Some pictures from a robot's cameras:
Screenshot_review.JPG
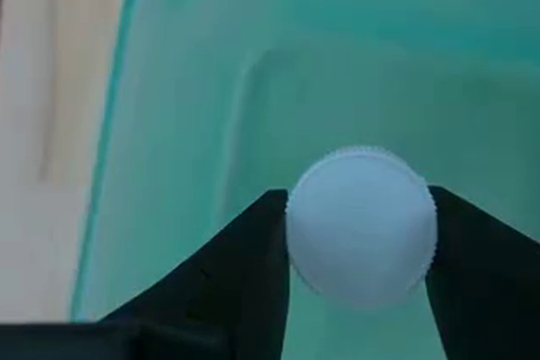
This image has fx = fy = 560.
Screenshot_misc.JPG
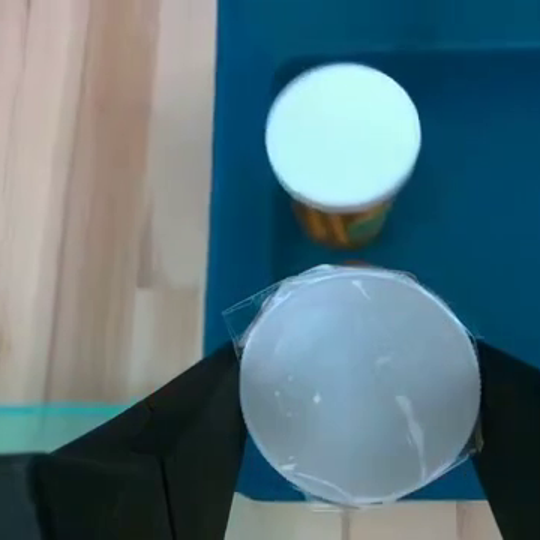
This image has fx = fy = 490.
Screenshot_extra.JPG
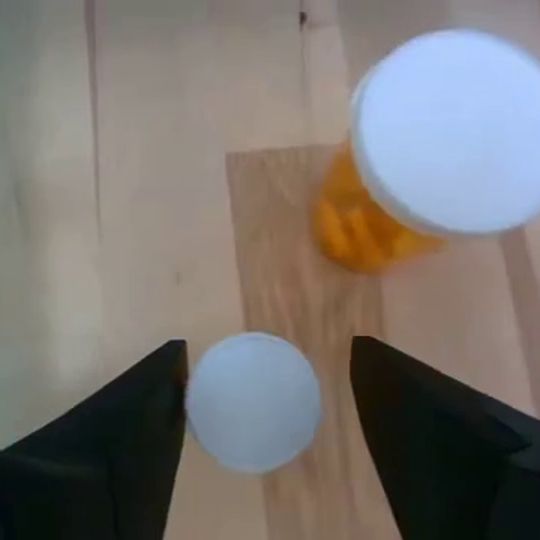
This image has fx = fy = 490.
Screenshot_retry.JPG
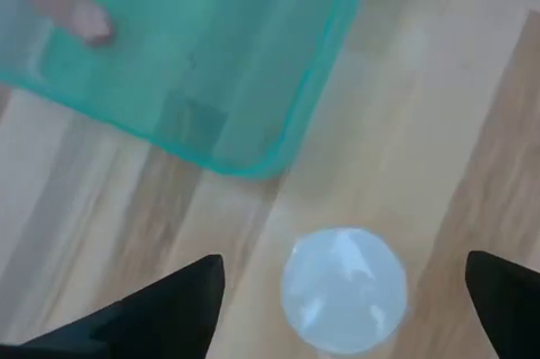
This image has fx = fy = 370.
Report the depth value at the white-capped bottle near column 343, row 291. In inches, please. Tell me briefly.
The white-capped bottle near column 343, row 291 sits about 5.3 inches away.
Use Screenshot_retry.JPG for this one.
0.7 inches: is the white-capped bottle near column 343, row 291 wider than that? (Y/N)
Y
